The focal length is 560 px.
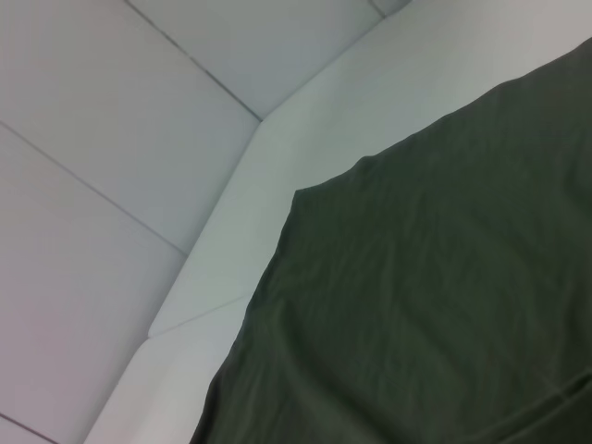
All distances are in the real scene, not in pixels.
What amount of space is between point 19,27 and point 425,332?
0.967 metres

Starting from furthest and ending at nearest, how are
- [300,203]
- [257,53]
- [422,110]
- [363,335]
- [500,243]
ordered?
1. [257,53]
2. [300,203]
3. [422,110]
4. [363,335]
5. [500,243]

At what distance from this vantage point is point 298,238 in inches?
26.84

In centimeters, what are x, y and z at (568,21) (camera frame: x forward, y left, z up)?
(52.2, -24.7, 18.8)

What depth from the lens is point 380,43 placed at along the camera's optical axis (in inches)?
37.29

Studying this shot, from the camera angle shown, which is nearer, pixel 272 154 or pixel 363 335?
pixel 363 335

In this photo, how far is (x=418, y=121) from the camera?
25.06 inches

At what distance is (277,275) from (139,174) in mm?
530

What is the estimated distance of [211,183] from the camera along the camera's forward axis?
116.8cm

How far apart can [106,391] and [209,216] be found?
386 millimetres

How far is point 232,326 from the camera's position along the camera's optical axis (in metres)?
0.689

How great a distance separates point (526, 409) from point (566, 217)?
0.132m

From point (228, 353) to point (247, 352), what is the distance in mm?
63

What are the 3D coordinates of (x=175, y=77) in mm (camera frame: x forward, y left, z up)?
(1189, 265, 312)

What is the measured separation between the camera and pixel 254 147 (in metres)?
1.189

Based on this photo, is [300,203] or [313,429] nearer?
[313,429]

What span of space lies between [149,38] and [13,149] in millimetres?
384

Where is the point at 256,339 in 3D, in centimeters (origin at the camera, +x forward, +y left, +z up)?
(59.2, 4.7, -12.2)

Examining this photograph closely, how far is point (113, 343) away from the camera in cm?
94.8

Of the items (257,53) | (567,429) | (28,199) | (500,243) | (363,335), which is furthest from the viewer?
(257,53)

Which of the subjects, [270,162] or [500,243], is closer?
[500,243]

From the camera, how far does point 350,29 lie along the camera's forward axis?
1.055 m

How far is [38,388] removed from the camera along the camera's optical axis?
33.89 inches
